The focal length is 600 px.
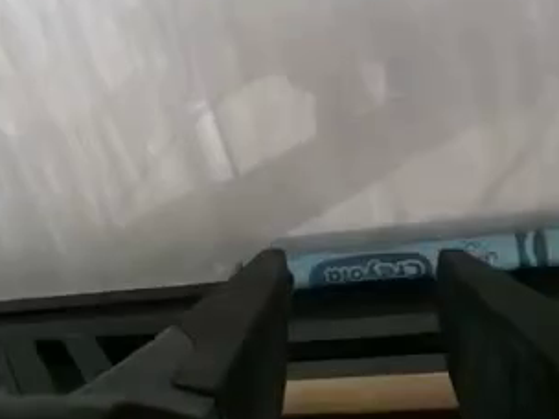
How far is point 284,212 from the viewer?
11.1cm

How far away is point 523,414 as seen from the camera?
7.3 centimetres

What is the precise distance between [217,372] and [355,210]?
0.050 m

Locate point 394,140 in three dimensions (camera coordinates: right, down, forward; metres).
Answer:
(0.019, -0.012, 0.098)

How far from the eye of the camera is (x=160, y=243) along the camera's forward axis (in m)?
0.121

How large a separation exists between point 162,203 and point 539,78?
0.230 feet

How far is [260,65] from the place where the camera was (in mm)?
95

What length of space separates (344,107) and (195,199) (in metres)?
0.034

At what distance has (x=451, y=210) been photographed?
0.104m

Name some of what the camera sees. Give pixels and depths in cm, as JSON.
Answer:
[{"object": "teal-blue crayon", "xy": [420, 260], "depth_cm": 10.8}]

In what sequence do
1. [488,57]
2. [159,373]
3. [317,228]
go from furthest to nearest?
[317,228] > [488,57] > [159,373]

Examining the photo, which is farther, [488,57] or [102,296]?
[102,296]

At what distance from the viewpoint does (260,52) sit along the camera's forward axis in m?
0.093

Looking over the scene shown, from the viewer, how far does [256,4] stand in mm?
89

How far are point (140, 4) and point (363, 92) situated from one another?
0.123 feet

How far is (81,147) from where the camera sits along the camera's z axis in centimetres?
11.1

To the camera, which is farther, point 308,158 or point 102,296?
point 102,296

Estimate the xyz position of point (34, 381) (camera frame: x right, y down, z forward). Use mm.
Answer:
(-52, 36, 130)
